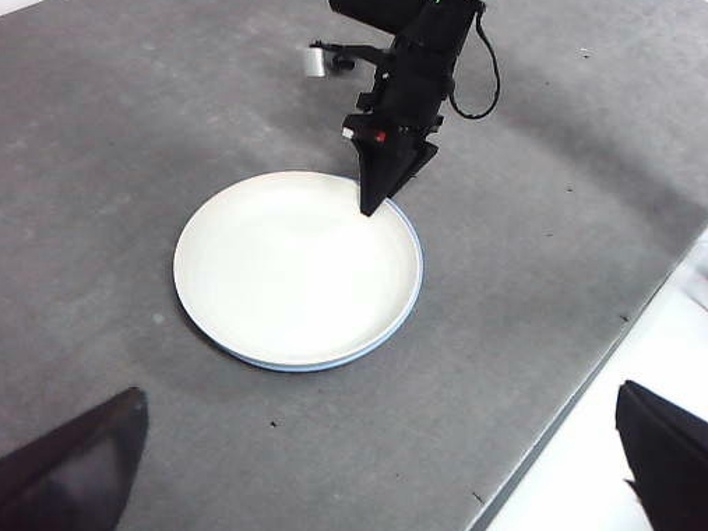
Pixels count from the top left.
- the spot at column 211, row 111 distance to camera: 0.70 metres
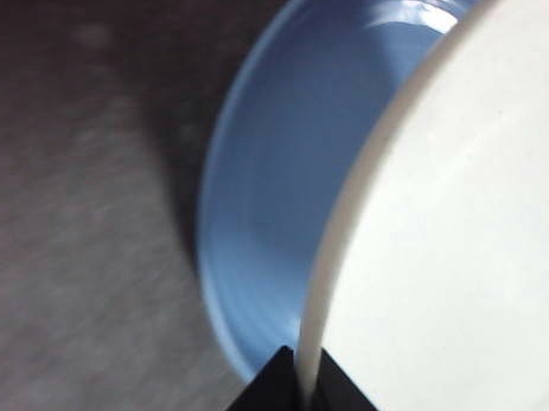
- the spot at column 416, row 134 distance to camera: 0.13 metres
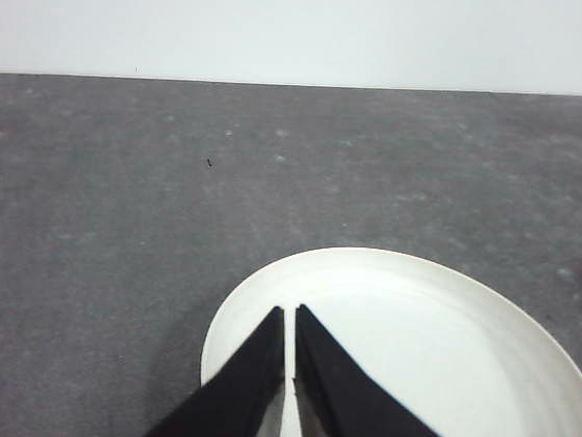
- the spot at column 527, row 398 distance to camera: 0.27 metres
